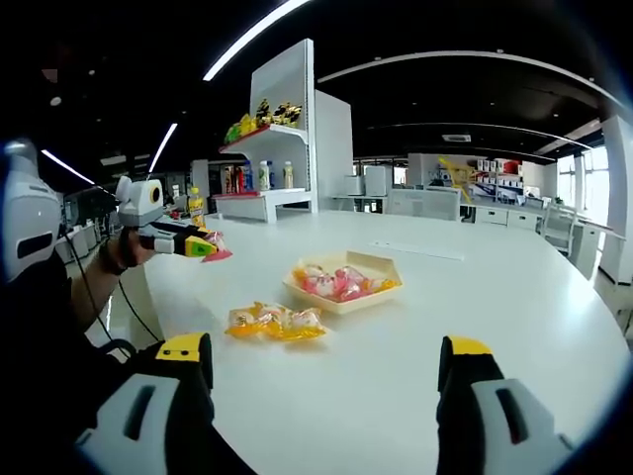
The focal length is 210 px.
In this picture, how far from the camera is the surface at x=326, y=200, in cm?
310.3 centimeters
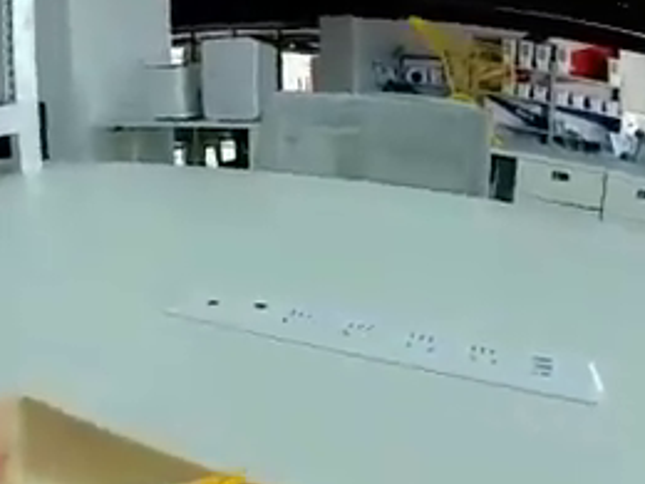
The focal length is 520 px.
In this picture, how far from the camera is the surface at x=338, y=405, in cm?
26.0 centimeters
